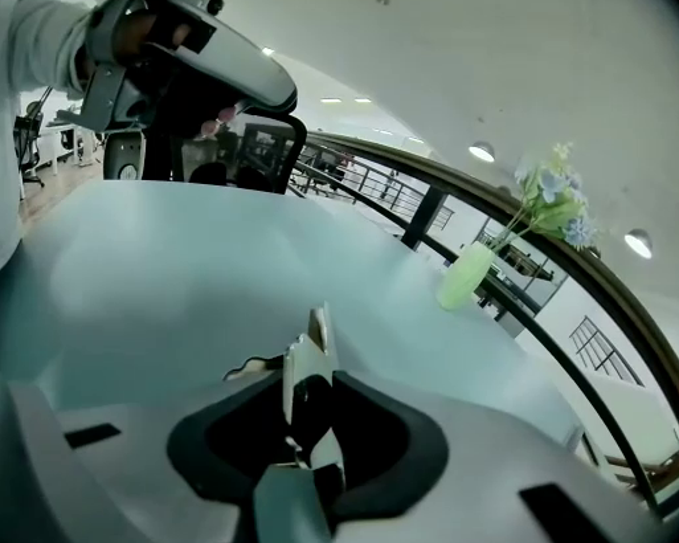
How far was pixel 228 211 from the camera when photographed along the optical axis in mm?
317

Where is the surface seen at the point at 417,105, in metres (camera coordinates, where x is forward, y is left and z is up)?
(2.994, -1.503, 3.010)

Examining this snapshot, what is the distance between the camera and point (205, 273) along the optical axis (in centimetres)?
17.8

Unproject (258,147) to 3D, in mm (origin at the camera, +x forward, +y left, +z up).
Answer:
(638, 290, 465)

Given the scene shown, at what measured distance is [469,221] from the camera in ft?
18.43

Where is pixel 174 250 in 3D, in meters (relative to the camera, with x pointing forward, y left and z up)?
(0.181, 0.186, 0.024)

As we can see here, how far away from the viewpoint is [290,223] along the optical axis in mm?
378

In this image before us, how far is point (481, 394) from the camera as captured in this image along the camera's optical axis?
0.641 ft

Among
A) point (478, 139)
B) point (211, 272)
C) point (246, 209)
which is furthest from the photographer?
point (478, 139)

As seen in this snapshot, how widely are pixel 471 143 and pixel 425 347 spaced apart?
5436mm

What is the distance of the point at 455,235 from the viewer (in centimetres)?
589.6

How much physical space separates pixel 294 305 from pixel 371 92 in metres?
4.13

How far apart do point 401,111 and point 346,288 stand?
4.41 metres

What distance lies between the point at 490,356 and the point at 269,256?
370 millimetres

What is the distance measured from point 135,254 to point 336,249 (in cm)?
29.7

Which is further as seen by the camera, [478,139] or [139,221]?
[478,139]

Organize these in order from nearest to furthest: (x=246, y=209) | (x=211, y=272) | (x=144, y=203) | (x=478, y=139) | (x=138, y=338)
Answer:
1. (x=138, y=338)
2. (x=211, y=272)
3. (x=144, y=203)
4. (x=246, y=209)
5. (x=478, y=139)

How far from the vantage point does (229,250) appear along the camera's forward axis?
227mm

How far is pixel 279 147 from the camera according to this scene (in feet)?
2.26

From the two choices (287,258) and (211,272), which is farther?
(287,258)

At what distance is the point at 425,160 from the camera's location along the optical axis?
0.61m

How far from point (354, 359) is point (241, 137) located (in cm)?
77.7

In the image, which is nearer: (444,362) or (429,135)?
(444,362)
